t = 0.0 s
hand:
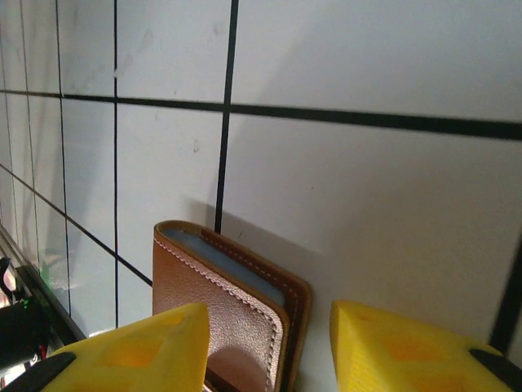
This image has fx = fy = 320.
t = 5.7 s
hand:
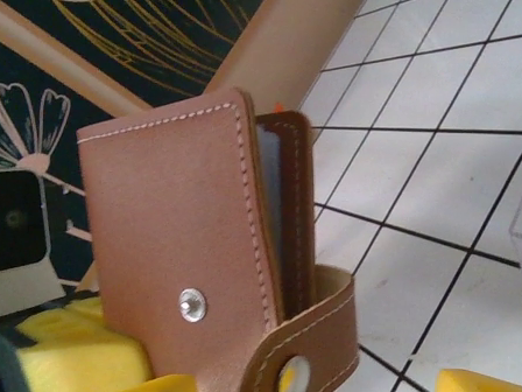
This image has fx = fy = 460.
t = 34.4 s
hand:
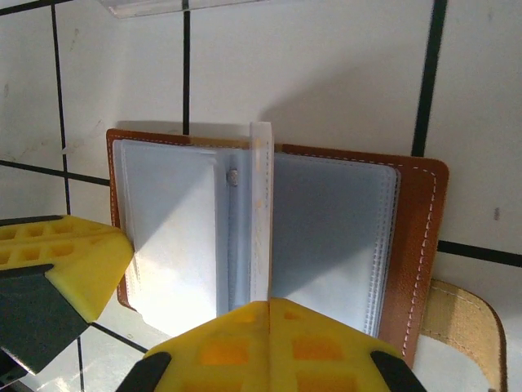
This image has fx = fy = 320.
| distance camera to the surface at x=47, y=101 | 20.0 centimeters. |
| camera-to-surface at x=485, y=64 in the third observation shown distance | 9.4 centimeters. |
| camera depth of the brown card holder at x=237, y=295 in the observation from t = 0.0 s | 10.3 centimeters. |
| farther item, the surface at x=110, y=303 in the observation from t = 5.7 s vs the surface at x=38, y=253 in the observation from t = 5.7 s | The surface at x=38, y=253 in the observation from t = 5.7 s. |
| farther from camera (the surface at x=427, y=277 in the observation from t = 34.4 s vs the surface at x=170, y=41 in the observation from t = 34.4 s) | The surface at x=170, y=41 in the observation from t = 34.4 s. |
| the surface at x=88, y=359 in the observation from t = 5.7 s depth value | 13.9 centimeters. |
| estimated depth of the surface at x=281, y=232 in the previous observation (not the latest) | 11.4 centimeters. |
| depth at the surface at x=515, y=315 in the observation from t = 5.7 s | 26.0 centimeters. |
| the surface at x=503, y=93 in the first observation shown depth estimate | 6.8 centimeters. |
